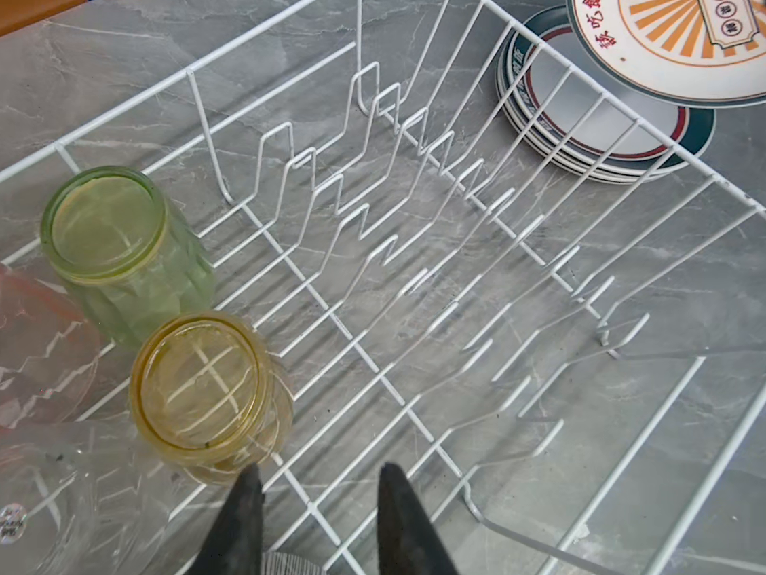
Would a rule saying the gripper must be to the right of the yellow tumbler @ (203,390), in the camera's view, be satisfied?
yes
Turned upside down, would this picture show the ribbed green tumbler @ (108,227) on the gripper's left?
no
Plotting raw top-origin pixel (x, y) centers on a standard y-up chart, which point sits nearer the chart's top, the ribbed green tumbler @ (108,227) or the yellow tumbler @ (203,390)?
the yellow tumbler
